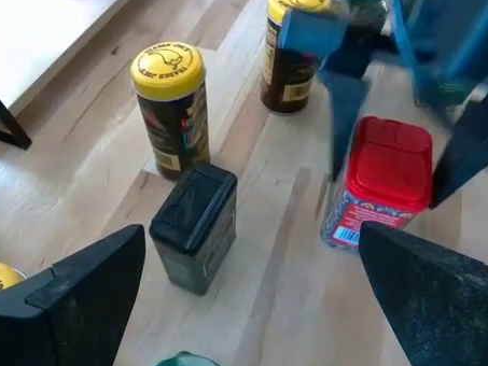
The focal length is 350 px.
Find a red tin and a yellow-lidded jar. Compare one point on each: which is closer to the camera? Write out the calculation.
Red tin: at (380, 184), depth ≈ 20.1 cm
Yellow-lidded jar: at (170, 108), depth ≈ 23.3 cm
Depths: 20.1 < 23.3
Closer: red tin
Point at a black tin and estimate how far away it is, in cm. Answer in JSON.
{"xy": [195, 226], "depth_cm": 19.5}
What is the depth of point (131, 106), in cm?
36.3
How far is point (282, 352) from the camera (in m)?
0.231
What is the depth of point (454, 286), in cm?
6.7
